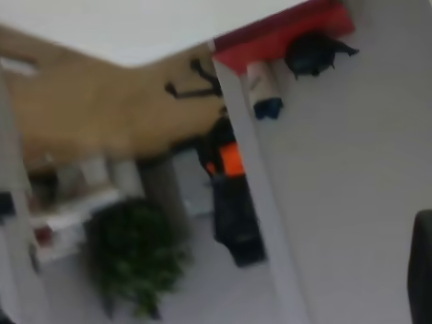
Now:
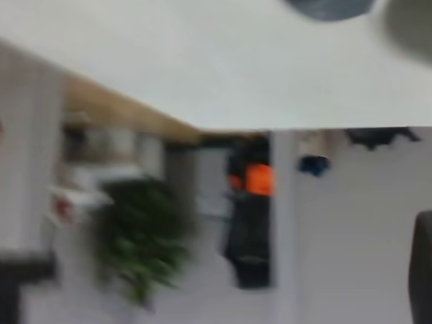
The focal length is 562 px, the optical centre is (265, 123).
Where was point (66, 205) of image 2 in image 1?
[50, 235]
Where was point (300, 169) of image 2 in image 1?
[257, 117]
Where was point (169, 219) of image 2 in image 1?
[162, 226]
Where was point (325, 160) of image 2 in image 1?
[277, 99]
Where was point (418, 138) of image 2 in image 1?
[355, 51]
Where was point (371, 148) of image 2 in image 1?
[315, 74]
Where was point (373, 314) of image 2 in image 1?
[364, 225]
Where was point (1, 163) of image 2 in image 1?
out of view
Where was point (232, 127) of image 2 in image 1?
[154, 48]
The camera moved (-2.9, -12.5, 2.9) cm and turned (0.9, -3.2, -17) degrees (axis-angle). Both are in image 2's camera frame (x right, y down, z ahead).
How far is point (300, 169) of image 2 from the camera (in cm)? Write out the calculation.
Match in image 1: (257, 117)
Lens distortion: small
Without the rotation = (257, 117) rotated by (-0.9, 3.2, 17) degrees = (289, 128)
Parallax in y = 128 - 169 = -41 px
Pixels from centre = 128 - 123 = 5 px
Depth = (focal length * move down - pixels from centre * move ahead) / parallax = (562 * (-12.5) - 5 * 2.9) / (-41) = (-7025 - 14.5) / (-41) = -7039.5 / (-41) = 171.7 cm
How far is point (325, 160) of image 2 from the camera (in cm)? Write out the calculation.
Match in image 1: (277, 99)
Lens distortion: small
Without the rotation = (277, 99) rotated by (-0.9, 3.2, 17) degrees = (313, 117)
Parallax in y = 117 - 160 = -43 px
Pixels from centre = 117 - 123 = -6 px
Depth = (focal length * move down - pixels from centre * move ahead) / parallax = (562 * (-12.5) - (-6) * 2.9) / (-43) = (-7025 - (-17.4)) / (-43) = -7007.6 / (-43) = 163.0 cm
